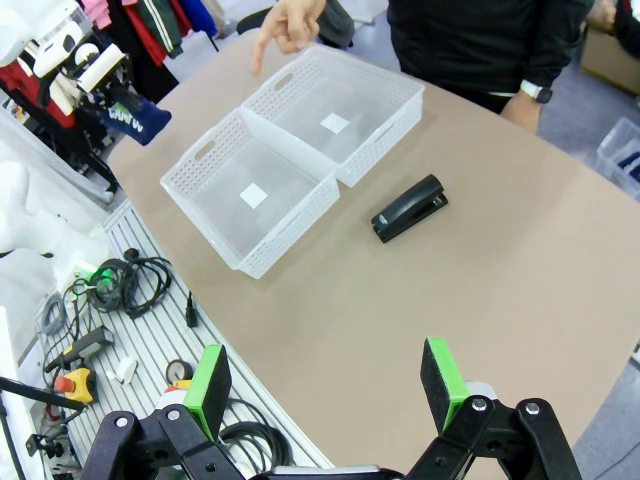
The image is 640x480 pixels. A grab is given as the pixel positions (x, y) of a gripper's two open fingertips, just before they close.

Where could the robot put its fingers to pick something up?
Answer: [[377, 209], [433, 218]]

